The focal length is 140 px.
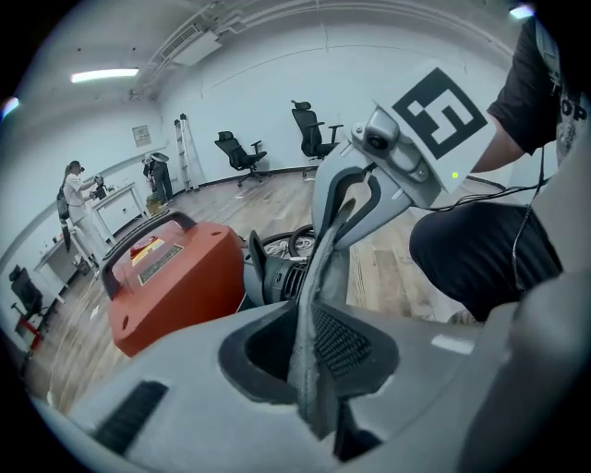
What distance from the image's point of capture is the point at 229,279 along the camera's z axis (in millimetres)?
129

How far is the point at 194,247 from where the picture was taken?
0.124m

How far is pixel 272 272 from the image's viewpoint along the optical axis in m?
0.145

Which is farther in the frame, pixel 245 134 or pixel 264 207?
pixel 245 134

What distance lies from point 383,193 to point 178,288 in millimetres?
194

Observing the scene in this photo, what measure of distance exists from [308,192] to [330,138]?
1.419 metres

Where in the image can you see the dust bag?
[324, 277]

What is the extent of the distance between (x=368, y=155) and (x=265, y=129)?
3.016 metres

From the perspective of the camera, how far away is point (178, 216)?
156 mm

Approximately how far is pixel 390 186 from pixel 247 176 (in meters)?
2.914

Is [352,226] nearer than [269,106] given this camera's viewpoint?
Yes

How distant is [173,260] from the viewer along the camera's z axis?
111mm

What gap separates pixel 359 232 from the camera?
137 mm

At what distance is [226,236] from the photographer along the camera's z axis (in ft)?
0.459

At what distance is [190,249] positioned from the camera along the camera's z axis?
12.2 centimetres

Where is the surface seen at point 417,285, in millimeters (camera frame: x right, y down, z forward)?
(503, 220, 467)

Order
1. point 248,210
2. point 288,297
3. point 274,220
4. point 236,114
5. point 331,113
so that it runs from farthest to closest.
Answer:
point 236,114 > point 331,113 > point 248,210 > point 274,220 > point 288,297

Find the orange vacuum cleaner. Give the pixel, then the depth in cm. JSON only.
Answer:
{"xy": [175, 286], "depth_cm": 8.2}

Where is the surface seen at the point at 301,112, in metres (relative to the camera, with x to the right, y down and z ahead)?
(0.029, -1.856, 1.710)
